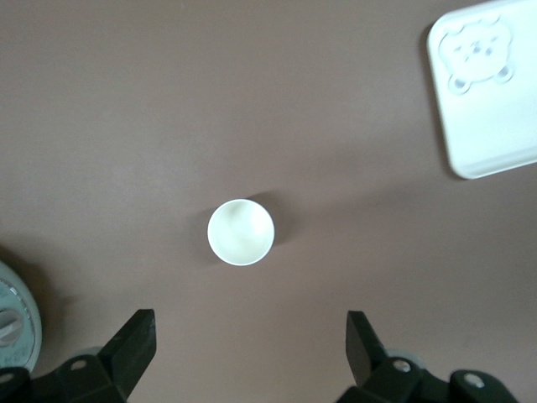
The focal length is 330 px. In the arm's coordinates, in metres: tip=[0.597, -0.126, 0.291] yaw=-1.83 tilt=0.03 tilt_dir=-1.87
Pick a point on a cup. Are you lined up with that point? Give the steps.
Cup: at (241, 226)
Spot straight below the gripper: (257, 231)
Error right in the image ≈ -0.022 m
Error up in the image ≈ 0.008 m
Image right, in the arm's axes = (cos(yaw), sin(yaw)) = (cos(-1.83), sin(-1.83)) = (-0.256, -0.967)
Image up, in the arm's axes = (-sin(yaw), cos(yaw)) = (0.967, -0.256)
Move = error right × image right + error up × image up = -0.022 × (-0.256, -0.967) + 0.008 × (0.967, -0.256) = (0.013, 0.019) m
New position = tip + move = (0.597, -0.126) + (0.013, 0.019) = (0.610, -0.107) m
Distance to move = √(0.013² + 0.019²) = 0.023 m
Lined up (within 0.02 m)? 0.023 ≥ 0.02, so no
